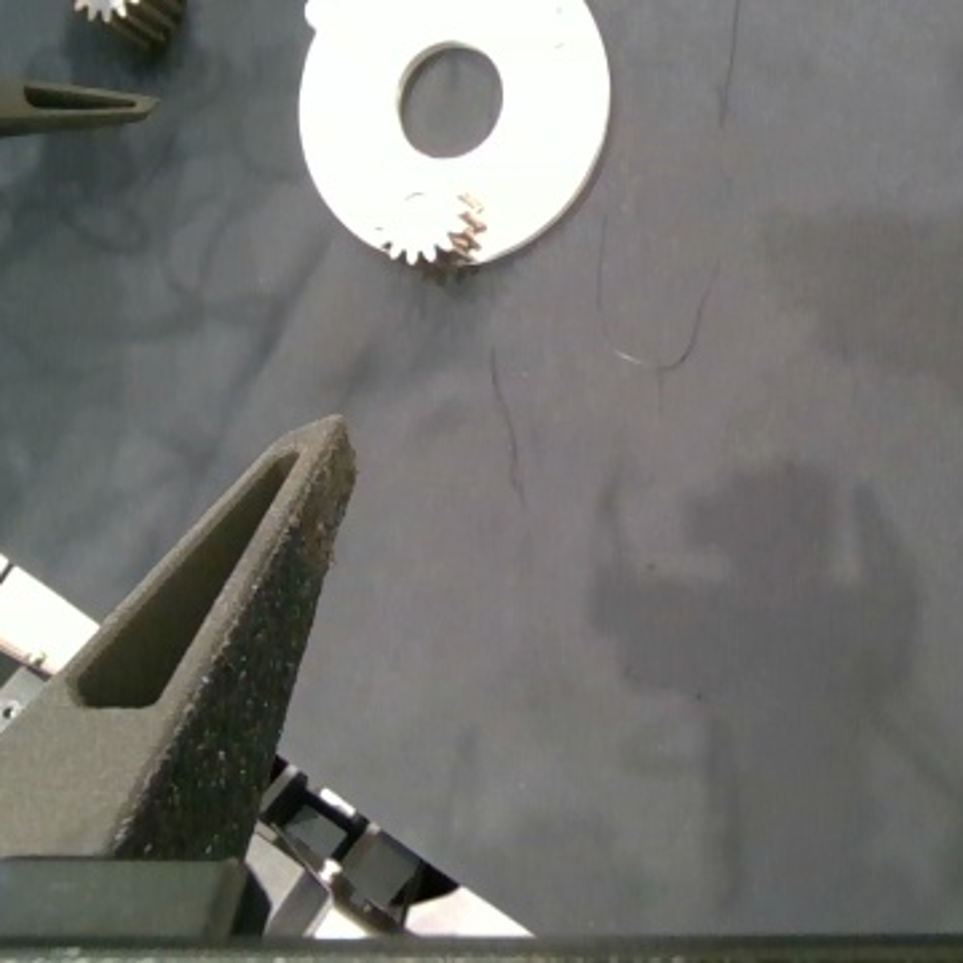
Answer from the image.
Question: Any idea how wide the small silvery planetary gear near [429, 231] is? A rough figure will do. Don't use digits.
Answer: One inch

